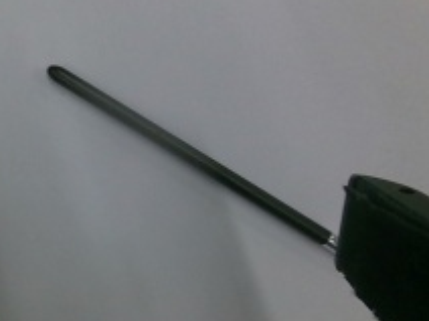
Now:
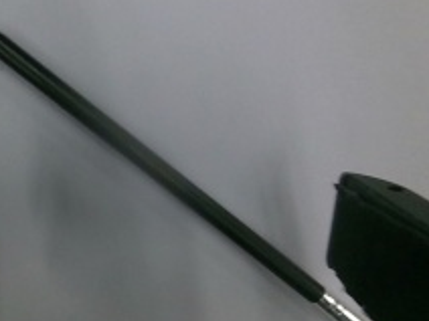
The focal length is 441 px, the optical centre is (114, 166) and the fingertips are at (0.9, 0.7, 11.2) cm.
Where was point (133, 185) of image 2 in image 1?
[169, 170]
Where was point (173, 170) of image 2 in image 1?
[205, 156]
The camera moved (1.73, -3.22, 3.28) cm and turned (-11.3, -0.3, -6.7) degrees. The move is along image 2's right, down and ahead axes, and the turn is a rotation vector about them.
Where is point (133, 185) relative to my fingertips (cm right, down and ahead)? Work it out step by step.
Same point in image 1: (169, 170)
Lens distortion: small
Corrected for the turn = (169, 170) rotated by (11.3, 0.3, 6.7) degrees = (177, 89)
Disparity in y = 89 - 185 = -96 px
Pixels from centre = 89 - 166 = -77 px
Depth = (focal length * move down - pixels from centre * move ahead) / disparity = (441 * (-3.22) - (-77) * 3.28) / (-96) = (-1420.02 - (-252.56)) / (-96) = -1167.46 / (-96) = 12.2 cm
Right of the camera = (x - centre x) * depth / focal length = (133 - 114) * 12.2 / 441 = 0.5 cm
Down from the camera = (y - centre y) * depth / focal length = (185 - 166) * 12.2 / 441 = 0.5 cm
From the fingertips = (right, down, depth) - fingertips = (0.5, 0.5, 12.2) - (0.9, 0.7, 11.2) = (-0.4, -0.2, 1.0) cm
Would closing now pinch that exact spot? maybe
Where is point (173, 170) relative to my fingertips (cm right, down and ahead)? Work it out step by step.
Same point in image 1: (205, 156)
Lens distortion: small
Corrected for the turn = (205, 156) rotated by (11.3, 0.3, 6.7) degrees = (215, 79)
Disparity in y = 79 - 170 = -91 px
Pixels from centre = 79 - 166 = -87 px
Depth = (focal length * move down - pixels from centre * move ahead) / disparity = (441 * (-3.22) - (-87) * 3.28) / (-91) = (-1420.02 - (-285.36)) / (-91) = -1134.66 / (-91) = 12.5 cm
Right of the camera = (x - centre x) * depth / focal length = (173 - 114) * 12.5 / 441 = 1.7 cm
Down from the camera = (y - centre y) * depth / focal length = (170 - 166) * 12.5 / 441 = 0.1 cm
From the fingertips = (right, down, depth) - fingertips = (1.7, 0.1, 12.5) - (0.9, 0.7, 11.2) = (0.8, -0.6, 1.3) cm
Would closing now pinch that exact spot? maybe
